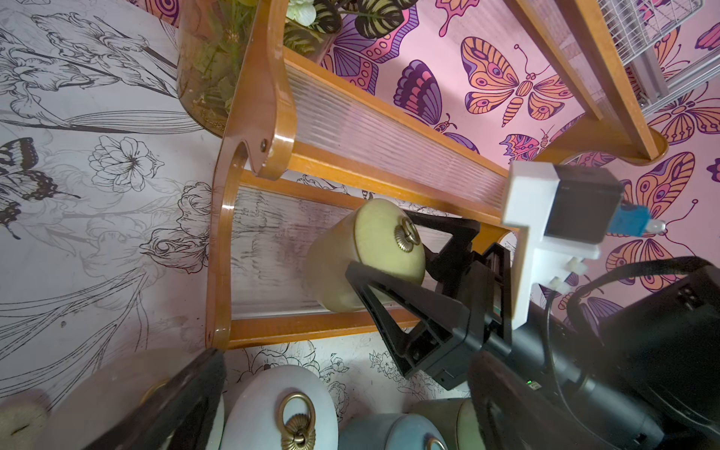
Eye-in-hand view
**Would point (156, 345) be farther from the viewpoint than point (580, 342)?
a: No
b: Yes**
b

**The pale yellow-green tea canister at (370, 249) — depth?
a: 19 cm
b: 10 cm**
a

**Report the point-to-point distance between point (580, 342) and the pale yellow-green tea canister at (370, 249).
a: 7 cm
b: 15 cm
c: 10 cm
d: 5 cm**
b

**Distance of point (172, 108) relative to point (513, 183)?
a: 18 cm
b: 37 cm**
b

